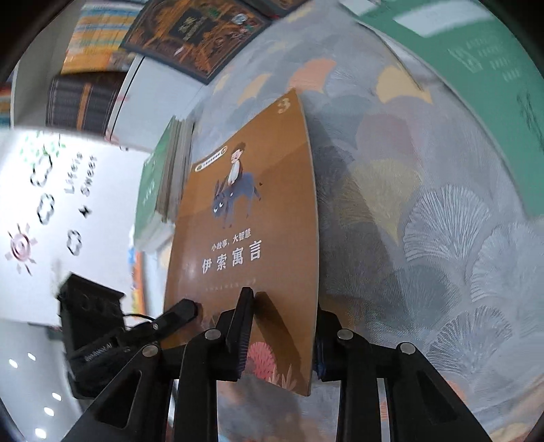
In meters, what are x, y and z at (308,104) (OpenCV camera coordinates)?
(0.029, -0.117, 0.152)

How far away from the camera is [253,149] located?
17.2 cm

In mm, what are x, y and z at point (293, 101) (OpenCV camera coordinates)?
(16, -121, 154)

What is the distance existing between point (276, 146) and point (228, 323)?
0.129 metres

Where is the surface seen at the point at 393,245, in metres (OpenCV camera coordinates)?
(0.066, 0.003, 0.104)

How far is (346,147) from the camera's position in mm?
127

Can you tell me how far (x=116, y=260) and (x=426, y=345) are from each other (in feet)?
5.468

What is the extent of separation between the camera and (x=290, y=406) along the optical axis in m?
0.133

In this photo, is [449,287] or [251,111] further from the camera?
[251,111]

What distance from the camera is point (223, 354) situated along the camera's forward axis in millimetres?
71

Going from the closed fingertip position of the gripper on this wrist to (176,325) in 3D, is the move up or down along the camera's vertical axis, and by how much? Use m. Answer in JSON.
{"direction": "down", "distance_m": 0.032}

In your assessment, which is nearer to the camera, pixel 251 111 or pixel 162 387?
pixel 162 387

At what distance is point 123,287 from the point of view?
1.180 metres

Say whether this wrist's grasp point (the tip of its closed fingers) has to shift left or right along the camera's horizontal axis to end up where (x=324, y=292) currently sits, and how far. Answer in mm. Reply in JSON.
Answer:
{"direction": "right", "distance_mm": 31}

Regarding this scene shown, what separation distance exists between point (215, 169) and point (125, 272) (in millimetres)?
1478

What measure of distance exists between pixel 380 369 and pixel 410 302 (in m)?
0.049

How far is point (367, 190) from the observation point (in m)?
0.117

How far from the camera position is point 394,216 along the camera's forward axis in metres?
0.104

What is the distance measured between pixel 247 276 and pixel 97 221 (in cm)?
167.2

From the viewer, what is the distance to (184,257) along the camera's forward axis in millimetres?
191

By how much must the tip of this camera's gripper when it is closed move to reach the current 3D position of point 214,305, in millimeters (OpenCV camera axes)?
(-46, 11, 17)

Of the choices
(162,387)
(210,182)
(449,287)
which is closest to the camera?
(162,387)

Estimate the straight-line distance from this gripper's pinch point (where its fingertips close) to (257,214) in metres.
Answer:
0.058

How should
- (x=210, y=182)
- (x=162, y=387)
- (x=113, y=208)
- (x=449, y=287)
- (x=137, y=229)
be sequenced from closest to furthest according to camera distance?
(x=162, y=387) → (x=449, y=287) → (x=210, y=182) → (x=137, y=229) → (x=113, y=208)

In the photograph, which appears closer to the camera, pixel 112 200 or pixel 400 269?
pixel 400 269

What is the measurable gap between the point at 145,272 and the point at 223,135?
16.09 inches

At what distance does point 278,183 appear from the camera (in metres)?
0.139
